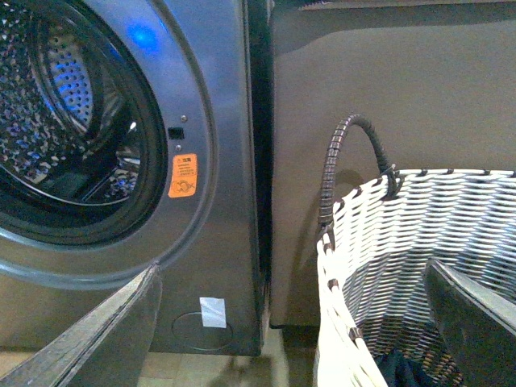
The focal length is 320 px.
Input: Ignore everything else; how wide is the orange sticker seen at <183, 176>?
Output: 3.3 cm
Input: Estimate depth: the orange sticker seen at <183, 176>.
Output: 41.9 cm
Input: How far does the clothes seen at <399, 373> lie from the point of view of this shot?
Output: 47.7 cm
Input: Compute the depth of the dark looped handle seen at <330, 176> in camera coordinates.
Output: 27.0 cm
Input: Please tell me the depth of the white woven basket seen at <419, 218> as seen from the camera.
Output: 40.3 cm
